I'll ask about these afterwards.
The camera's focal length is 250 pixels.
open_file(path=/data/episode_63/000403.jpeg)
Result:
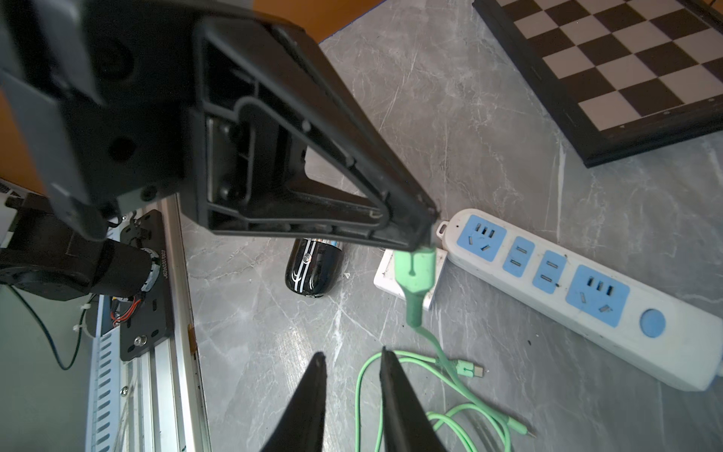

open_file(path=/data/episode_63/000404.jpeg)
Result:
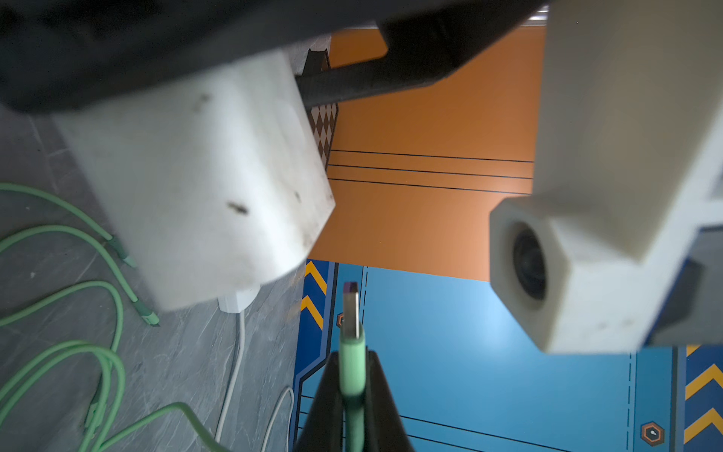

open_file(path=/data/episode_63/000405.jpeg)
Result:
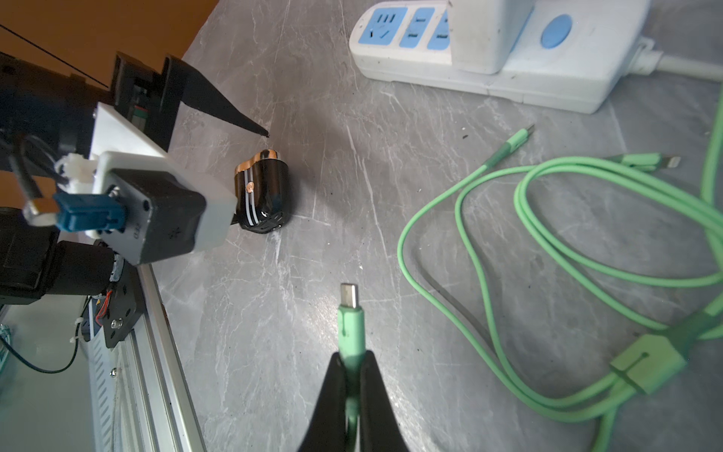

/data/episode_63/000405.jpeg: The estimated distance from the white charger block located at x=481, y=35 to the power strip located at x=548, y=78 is 5 centimeters.
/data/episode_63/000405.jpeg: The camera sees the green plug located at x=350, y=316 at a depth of 8 centimeters.
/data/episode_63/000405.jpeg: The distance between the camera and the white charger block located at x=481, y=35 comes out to 14 centimeters.
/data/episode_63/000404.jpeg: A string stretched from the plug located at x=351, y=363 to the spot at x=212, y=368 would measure 33 centimeters.
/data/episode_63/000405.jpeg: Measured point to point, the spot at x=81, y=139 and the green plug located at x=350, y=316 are 18 centimeters apart.
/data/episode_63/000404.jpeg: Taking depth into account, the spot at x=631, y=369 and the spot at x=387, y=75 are 85 centimeters apart.
